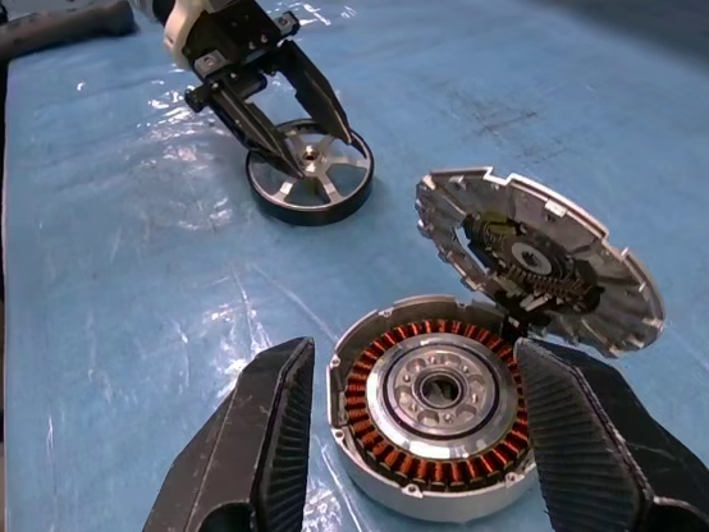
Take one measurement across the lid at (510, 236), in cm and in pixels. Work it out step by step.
Physical size ≈ 8.7 cm
Endpoints: (427, 175), (652, 341)
Size in pixels = √((652 − 427)² + (341 − 175)²) = 280 px
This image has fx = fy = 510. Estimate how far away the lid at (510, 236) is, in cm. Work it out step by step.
Depth = focal length × physical size ÷ size in pixels = 510 × 8.7 ÷ 280 = 15.8 cm
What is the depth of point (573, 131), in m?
0.379
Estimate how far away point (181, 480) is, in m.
0.066
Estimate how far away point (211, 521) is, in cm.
6.0
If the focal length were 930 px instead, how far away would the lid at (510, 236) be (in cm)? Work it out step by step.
Depth = focal length × physical size ÷ size in pixels = 930 × 8.7 ÷ 280 = 28.9 cm
